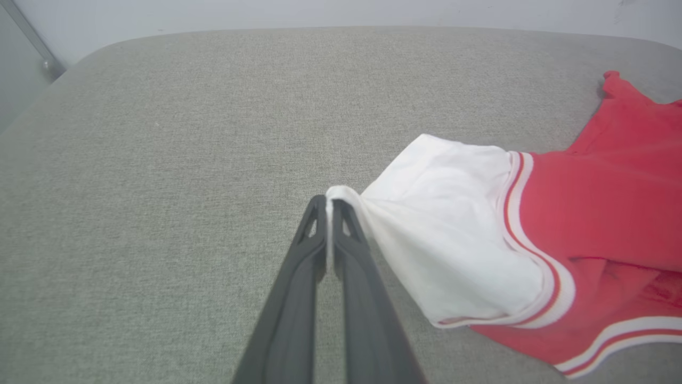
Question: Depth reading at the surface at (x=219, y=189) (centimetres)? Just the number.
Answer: 19.6

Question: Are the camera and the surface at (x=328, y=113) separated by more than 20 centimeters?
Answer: yes

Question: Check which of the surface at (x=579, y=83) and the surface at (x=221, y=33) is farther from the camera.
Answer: surface at (x=221, y=33)

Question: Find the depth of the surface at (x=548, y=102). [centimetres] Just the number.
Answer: 27.1

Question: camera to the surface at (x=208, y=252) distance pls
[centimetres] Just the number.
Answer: 16.9

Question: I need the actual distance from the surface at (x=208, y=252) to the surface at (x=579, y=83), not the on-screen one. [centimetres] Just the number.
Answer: 42.7

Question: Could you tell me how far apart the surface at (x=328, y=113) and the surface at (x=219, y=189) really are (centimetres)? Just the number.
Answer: 11.9

